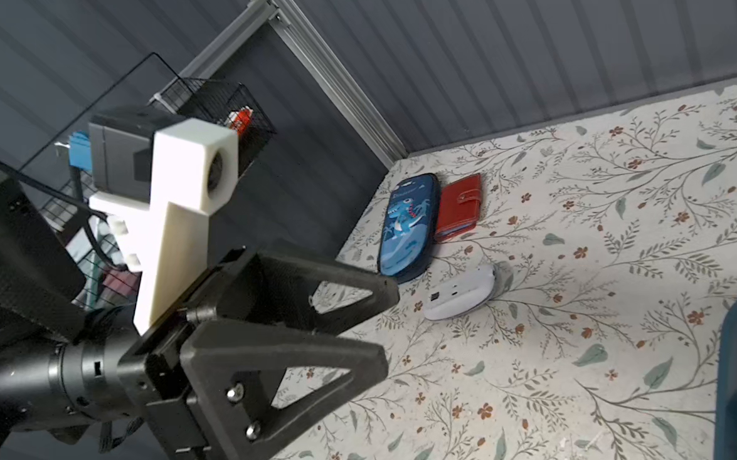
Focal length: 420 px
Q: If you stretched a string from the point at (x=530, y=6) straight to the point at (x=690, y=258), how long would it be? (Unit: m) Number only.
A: 0.38
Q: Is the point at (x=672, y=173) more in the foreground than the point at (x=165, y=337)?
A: No.
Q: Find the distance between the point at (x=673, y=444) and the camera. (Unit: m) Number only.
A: 0.29
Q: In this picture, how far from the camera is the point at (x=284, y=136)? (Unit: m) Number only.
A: 0.86
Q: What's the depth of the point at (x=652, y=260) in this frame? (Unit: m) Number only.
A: 0.39
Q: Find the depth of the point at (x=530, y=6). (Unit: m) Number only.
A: 0.56
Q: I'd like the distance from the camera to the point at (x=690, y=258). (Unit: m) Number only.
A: 0.36
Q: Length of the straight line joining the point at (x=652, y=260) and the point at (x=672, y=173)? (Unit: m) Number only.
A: 0.12
